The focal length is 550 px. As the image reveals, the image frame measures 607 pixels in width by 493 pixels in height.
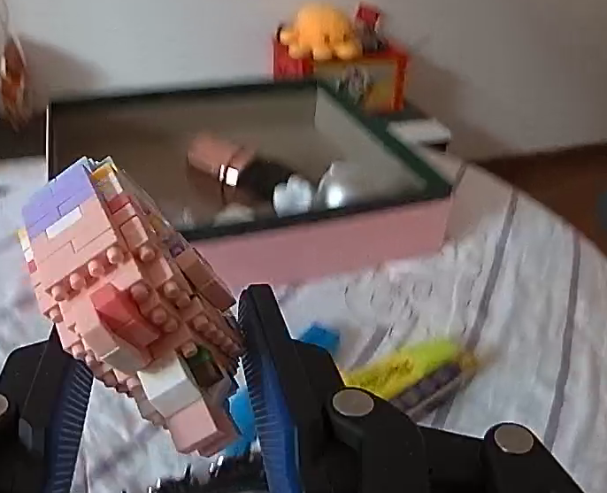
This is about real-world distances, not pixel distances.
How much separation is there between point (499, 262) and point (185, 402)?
36.1cm

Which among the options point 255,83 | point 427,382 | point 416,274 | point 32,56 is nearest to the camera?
point 427,382

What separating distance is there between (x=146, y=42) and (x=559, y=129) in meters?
1.72

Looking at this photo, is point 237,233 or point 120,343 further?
point 237,233

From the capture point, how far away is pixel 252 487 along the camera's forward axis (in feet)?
0.78

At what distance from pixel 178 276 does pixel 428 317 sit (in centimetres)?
28.4

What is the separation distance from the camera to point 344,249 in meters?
0.37

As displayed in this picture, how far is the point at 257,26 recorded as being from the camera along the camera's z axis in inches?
54.09

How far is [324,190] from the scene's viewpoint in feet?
1.22

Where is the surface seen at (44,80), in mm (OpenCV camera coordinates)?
(-650, -416, 1224)

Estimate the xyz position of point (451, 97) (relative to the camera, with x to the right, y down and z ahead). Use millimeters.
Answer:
(524, -480, 1776)

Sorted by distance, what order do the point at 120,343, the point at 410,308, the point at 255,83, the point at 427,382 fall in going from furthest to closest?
the point at 255,83, the point at 410,308, the point at 427,382, the point at 120,343

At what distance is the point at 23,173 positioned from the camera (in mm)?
1017

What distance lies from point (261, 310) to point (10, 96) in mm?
1271

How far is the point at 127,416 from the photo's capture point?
0.864ft

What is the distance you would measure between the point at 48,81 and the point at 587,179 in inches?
82.69

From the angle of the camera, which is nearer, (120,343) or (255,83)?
(120,343)

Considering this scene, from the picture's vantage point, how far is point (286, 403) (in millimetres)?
83

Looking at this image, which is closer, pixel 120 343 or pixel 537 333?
pixel 120 343

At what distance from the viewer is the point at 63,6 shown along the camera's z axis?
44.87 inches

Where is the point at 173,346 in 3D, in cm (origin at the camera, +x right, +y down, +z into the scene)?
(-2.1, 1.7, 8.8)

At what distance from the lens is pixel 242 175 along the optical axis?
405mm
